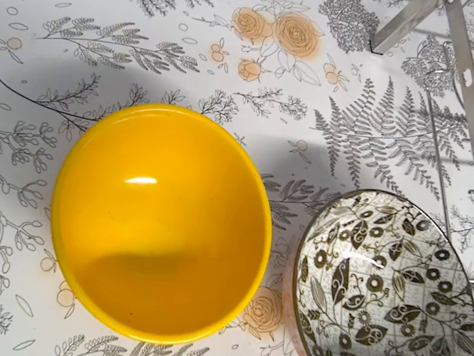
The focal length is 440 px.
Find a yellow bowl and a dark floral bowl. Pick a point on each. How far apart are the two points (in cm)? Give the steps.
Yellow bowl: at (161, 225), depth ≈ 25.8 cm
Dark floral bowl: at (386, 306), depth ≈ 28.5 cm
Difference in the image plane ≈ 15.5 cm
Depth difference = 28.5 - 25.8 = 2.7 cm
Straight-line distance = √(difference in the image plane² + depth difference²) = √(15.5² + 2.7²) = 15.7 cm
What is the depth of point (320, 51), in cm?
35.7
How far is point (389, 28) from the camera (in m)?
0.35
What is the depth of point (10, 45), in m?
0.28
